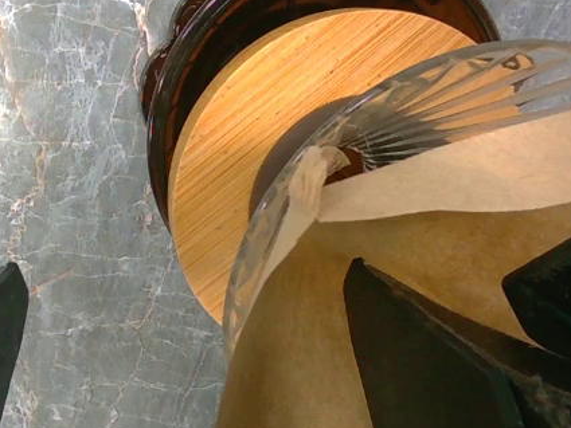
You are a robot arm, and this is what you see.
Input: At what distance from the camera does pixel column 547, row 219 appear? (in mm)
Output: 116 mm
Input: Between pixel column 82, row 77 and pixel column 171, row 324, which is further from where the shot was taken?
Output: pixel column 171, row 324
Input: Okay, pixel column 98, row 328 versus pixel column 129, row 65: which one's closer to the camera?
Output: pixel column 129, row 65
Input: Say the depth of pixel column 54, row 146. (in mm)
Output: 221 mm
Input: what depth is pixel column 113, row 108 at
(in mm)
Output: 224 mm
